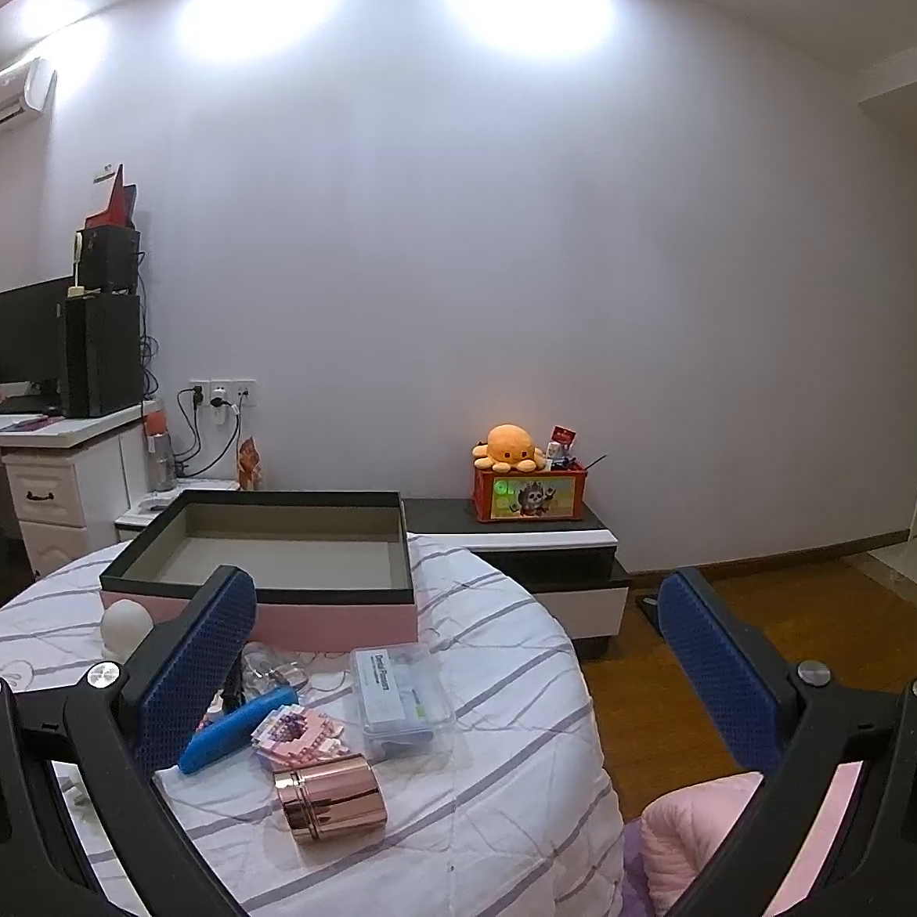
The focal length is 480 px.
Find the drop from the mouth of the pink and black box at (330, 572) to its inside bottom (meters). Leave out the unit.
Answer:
0.05
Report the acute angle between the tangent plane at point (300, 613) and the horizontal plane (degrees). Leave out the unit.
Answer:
85
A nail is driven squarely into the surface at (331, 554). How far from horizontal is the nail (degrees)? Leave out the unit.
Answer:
89
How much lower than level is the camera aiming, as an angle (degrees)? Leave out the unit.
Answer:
16
